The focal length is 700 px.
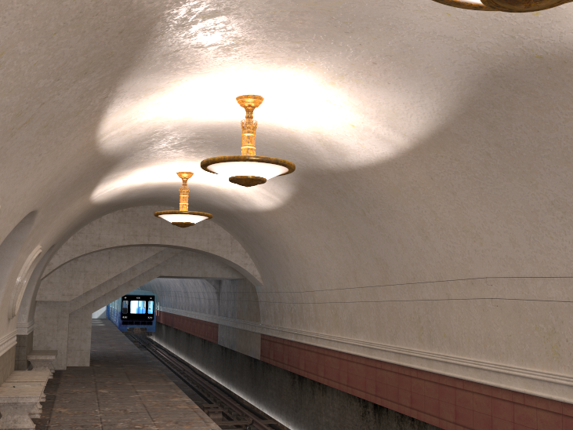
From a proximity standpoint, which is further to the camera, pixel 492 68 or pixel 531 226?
pixel 531 226

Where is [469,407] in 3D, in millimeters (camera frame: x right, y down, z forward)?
(2170, 2278, 8257)

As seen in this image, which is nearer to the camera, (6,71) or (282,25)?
(6,71)

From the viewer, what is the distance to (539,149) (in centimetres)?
593

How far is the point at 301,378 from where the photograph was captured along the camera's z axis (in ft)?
48.4

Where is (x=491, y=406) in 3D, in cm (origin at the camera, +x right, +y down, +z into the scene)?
(230, 215, 784)

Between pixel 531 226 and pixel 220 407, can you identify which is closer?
pixel 531 226

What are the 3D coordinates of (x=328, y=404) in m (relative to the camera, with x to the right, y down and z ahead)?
(0.78, 3.58, 13.14)

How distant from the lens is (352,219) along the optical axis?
10259 mm

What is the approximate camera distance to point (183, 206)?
11908 millimetres

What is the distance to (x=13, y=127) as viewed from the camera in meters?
4.48

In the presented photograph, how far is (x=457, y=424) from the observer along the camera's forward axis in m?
8.51

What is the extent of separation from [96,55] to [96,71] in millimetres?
357

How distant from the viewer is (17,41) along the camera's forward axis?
3.32 m

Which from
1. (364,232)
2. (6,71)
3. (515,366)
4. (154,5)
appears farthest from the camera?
(364,232)

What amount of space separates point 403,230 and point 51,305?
1114cm

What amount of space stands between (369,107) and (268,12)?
7.28 ft

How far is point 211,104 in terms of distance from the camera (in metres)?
7.59

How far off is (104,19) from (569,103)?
3425 millimetres

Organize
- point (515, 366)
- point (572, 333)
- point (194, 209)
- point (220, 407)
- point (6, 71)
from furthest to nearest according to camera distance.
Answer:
1. point (220, 407)
2. point (194, 209)
3. point (515, 366)
4. point (572, 333)
5. point (6, 71)

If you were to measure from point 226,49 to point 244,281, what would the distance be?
14495 mm

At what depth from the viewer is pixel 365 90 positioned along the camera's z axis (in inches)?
263

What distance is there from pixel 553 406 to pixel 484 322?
4.37 ft
